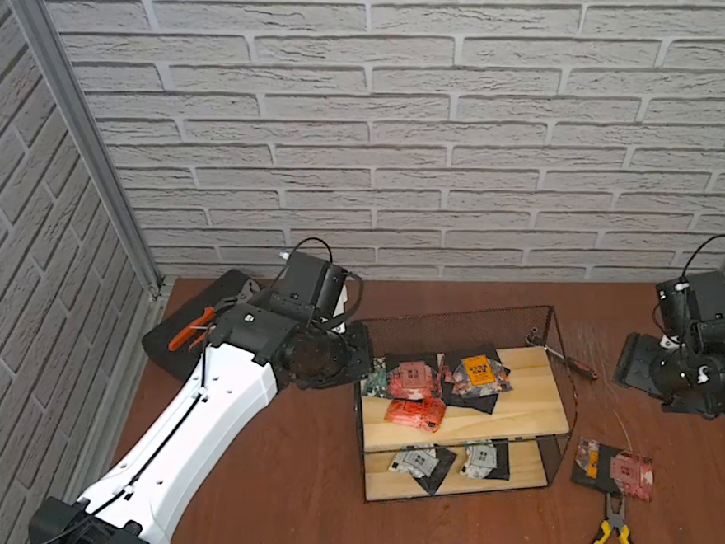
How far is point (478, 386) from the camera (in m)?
0.852
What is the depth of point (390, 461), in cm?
95.1
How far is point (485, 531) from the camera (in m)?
0.903
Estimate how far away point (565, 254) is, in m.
1.220
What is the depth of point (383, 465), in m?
0.953
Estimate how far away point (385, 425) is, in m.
0.831
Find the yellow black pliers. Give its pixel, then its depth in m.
(615, 504), 0.923 m
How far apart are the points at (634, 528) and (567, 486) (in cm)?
11.4
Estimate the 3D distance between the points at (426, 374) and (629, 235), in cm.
57.8
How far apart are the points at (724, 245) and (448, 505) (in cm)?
76.5
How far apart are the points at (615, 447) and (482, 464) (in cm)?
23.0
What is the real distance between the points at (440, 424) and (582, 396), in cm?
34.6
